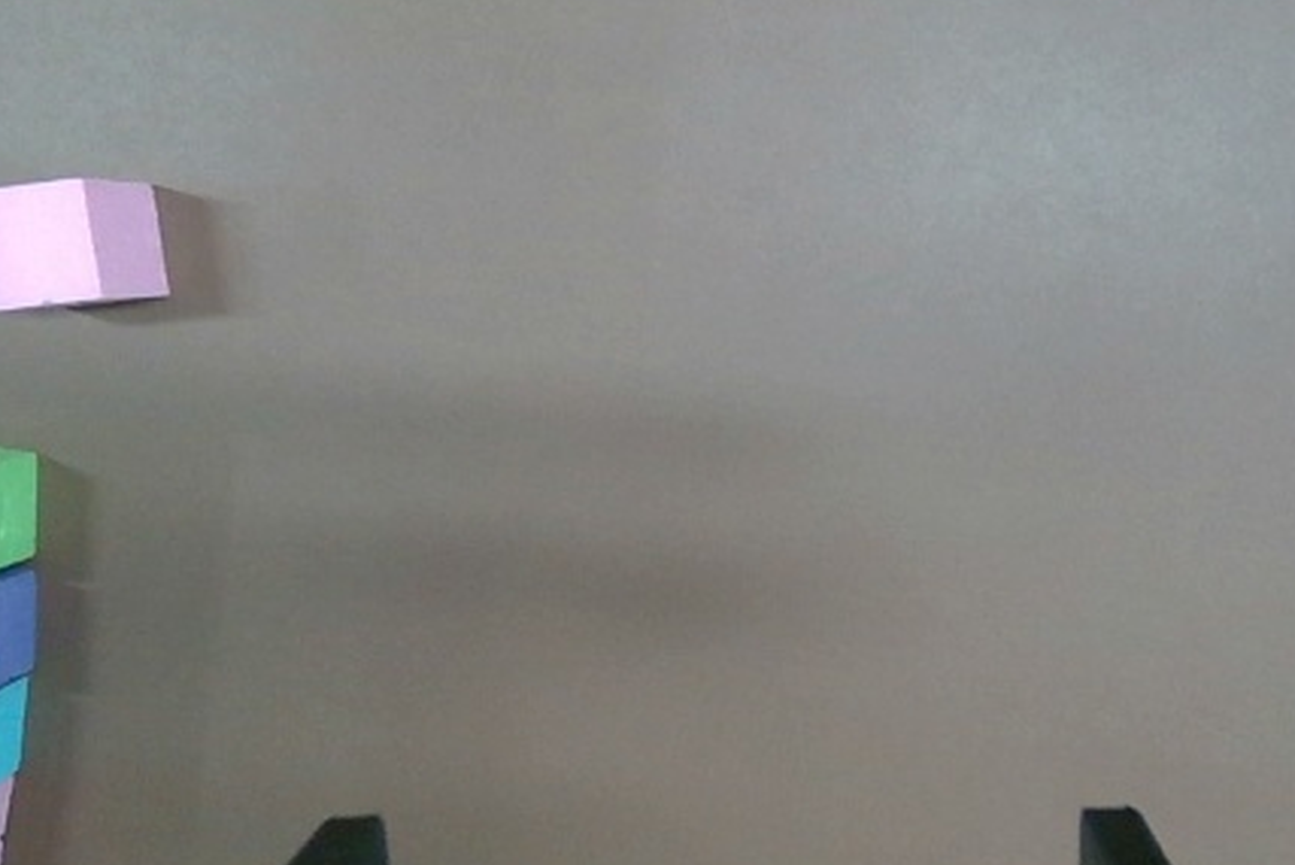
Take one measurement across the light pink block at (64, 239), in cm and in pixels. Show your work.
Actual span ≈ 6.0 cm
Endpoints: (59, 180), (70, 304)
Span in the image = √((70 − 59)² + (304 − 180)²) = 124 px
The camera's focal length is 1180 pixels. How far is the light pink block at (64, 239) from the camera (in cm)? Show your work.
Depth = focal length × actual span / span in the image = 1180 × 6.0 / 124 = 57.1 cm
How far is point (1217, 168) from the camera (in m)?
0.601
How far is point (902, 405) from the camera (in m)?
0.624
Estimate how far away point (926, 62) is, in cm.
60.1
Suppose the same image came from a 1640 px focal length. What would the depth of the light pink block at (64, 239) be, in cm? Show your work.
Depth = focal length × actual span / span in the image = 1640 × 6.0 / 124 = 79.4 cm
